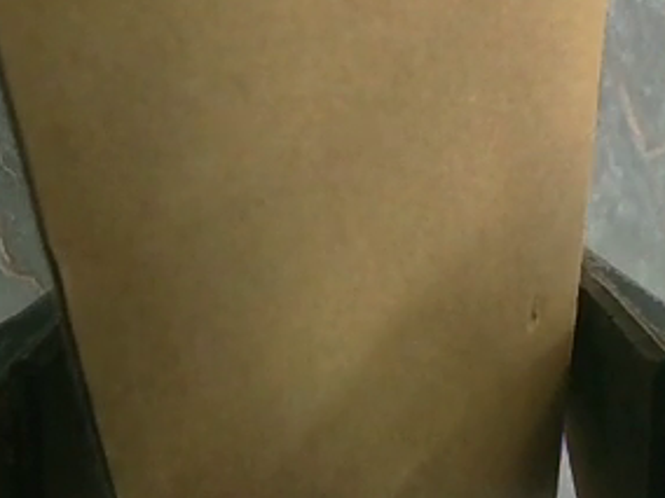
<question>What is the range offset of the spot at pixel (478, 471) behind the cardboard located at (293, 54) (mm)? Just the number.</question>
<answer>38</answer>
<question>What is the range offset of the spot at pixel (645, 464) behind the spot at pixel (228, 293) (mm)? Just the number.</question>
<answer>22</answer>
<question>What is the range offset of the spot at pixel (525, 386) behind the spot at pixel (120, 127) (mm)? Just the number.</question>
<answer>46</answer>
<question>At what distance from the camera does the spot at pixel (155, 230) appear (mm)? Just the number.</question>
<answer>71</answer>
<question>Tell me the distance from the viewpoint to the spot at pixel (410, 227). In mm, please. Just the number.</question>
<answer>90</answer>
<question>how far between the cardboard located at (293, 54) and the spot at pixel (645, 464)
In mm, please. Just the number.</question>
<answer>60</answer>
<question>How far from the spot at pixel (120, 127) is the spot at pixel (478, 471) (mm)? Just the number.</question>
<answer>66</answer>
